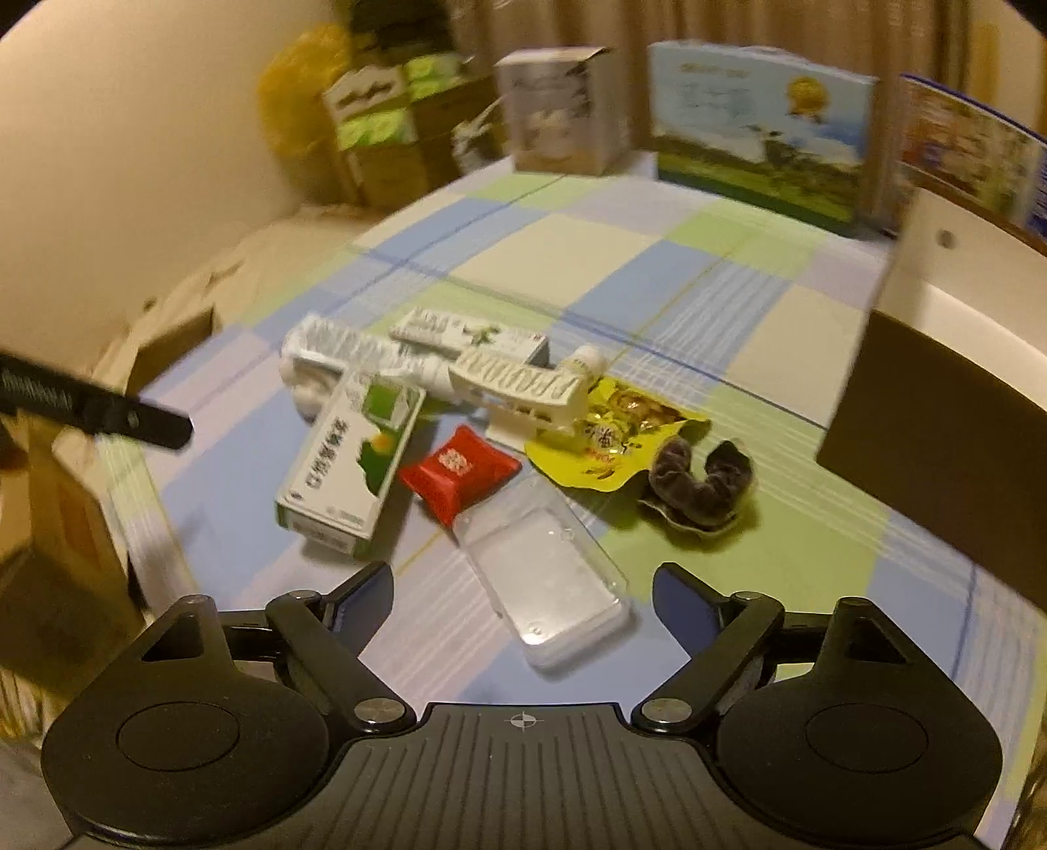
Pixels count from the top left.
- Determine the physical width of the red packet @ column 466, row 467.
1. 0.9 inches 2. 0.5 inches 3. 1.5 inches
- 3
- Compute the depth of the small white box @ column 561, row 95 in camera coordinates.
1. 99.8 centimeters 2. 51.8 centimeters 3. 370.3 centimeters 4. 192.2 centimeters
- 2
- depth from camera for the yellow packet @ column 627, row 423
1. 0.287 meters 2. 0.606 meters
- 1
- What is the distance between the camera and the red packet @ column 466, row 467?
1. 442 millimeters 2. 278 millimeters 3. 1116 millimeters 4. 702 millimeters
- 2
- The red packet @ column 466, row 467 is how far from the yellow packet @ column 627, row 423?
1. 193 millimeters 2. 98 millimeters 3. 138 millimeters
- 2
